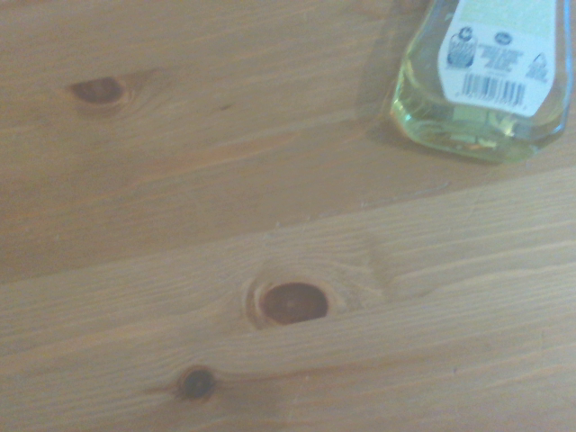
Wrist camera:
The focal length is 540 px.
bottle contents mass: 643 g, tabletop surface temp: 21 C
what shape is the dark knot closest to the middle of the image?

roughly oval, cut flat along the bottom

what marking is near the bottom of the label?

There's a barcode printed near the bottom of the label.

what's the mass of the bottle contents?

The bottle contents have a mass of 643 g.

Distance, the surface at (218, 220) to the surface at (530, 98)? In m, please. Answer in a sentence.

It's about 0.147 meters.

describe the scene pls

A light brown wooden surface fills most of the view, with several dark knots in it. The lower part of a clear bottle holding pale yellow-green liquid sits in the upper right, with its top out of frame. The image is a bit blurry, and no gripper is visible.

